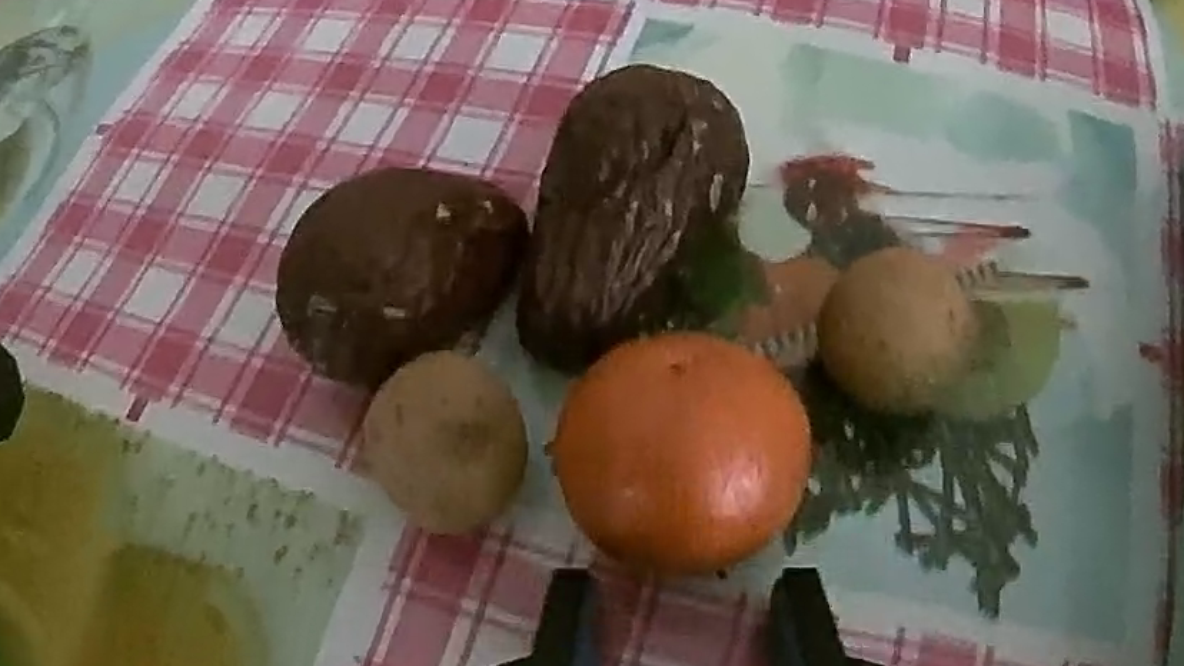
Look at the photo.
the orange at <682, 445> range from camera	10.9 centimeters
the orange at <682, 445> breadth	3.4 centimeters
